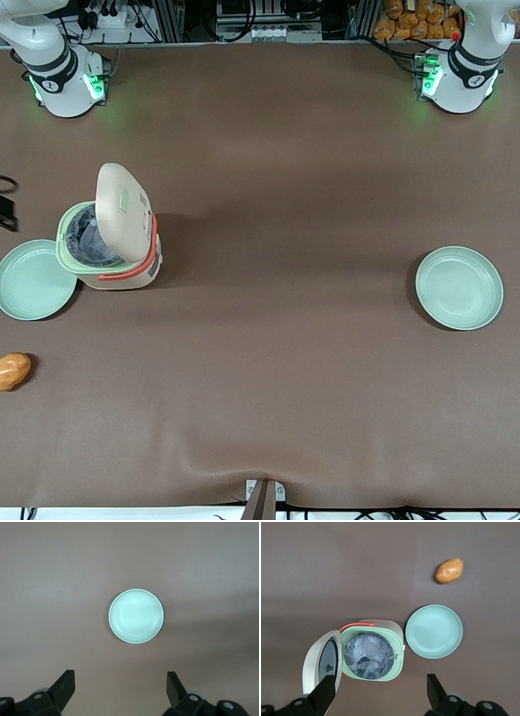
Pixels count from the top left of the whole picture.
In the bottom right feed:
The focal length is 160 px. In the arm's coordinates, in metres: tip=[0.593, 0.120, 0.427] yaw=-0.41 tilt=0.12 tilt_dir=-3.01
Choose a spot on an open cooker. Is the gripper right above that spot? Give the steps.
Open cooker: pixel (372, 652)
Going straight down, the gripper lands at: (402, 611)
Gap right in the image ~ -0.071 m
Gap up in the image ~ -0.082 m
Image right, in the arm's axes = (cos(yaw), sin(yaw)) = (cos(-0.41), sin(-0.41)) = (0.917, -0.399)
Image up, in the arm's axes = (-sin(yaw), cos(yaw)) = (0.399, 0.917)
Move = gap right * image right + gap up * image up = -0.071 * (0.917, -0.399) + (-0.082) * (0.399, 0.917) = (-0.098, -0.047) m
Goal = tip + move = (0.593, 0.120) + (-0.098, -0.047) = (0.495, 0.073) m
Length of the move = sqrt((-0.098)**2 + (-0.047)**2) = 0.109 m
Lined up (within 0.02 m)? 0.109 >= 0.02, so no
